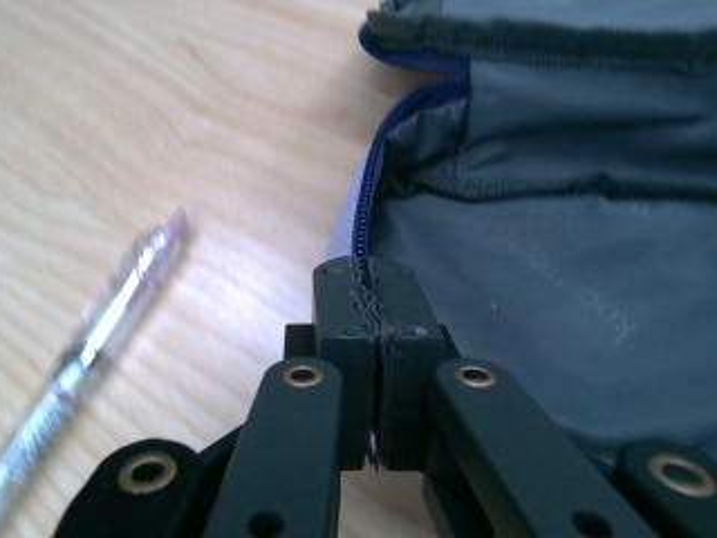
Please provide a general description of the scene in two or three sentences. A dark robotic gripper is positioned above a table with a light wood-grain surface, at the edge of an unzipped fabric pouch with a grey lining. A slender, glittery pen-like object lies on the table to the left.
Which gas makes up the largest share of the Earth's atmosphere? Nitrogen makes up the largest share of the Earth's atmosphere.
What's the z-distance of the spot at (599, 386) from the camera, in centimeters? 11.9
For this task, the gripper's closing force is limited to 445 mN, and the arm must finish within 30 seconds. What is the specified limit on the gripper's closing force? The gripper's closing force is limited to 445 mN.
So how far away from us is the pen at (86, 346) in this picture, in centimeters? 14.5
Is distance camera to the spot at (413, 514) smaller than 9 centimetres? (Y/N) N.
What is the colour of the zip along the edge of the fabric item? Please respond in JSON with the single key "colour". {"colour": "blue"}
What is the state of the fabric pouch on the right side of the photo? Open, with its interior visible.
